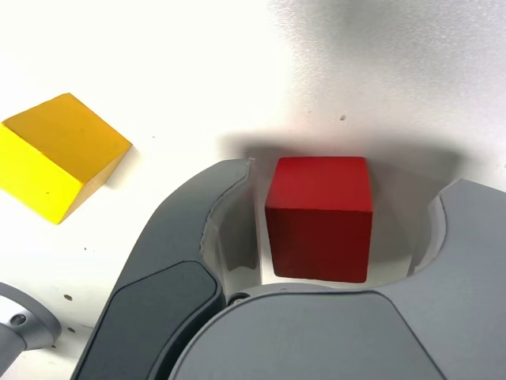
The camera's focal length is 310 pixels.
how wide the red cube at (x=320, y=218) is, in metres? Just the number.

0.039

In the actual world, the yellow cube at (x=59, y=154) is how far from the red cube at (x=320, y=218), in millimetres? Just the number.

114

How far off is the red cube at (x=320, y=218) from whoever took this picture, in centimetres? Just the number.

11.6

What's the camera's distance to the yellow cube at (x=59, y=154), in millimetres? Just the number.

134

